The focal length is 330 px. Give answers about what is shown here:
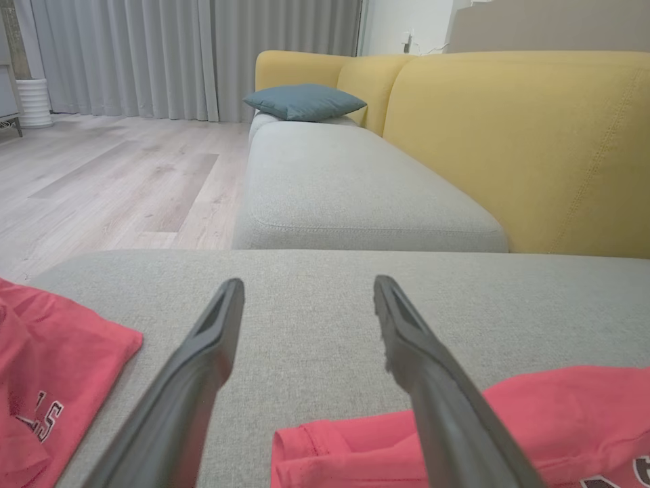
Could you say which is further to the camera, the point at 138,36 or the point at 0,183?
the point at 138,36

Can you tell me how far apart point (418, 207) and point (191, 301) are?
512 millimetres

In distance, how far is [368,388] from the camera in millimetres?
250

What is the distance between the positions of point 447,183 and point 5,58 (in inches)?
134.75

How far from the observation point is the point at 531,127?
2.351ft

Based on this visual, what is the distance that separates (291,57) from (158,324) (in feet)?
9.22

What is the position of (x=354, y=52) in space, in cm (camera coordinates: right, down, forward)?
(29.7, -194.6, 343.1)

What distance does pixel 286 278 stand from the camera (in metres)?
0.38

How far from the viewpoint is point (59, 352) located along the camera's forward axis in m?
0.21

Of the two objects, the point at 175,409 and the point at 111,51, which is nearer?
the point at 175,409

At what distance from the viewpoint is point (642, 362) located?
30.1 cm

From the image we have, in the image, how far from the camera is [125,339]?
0.25 m

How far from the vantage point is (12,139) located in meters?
2.19

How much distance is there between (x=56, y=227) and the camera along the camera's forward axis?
1.17m

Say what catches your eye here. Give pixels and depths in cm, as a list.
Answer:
- blue pillow (304,102): 161.1 cm

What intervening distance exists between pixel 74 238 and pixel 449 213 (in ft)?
4.03

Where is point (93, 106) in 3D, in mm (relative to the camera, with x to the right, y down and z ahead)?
(-2374, -1416, 3266)

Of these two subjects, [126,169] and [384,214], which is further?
[126,169]
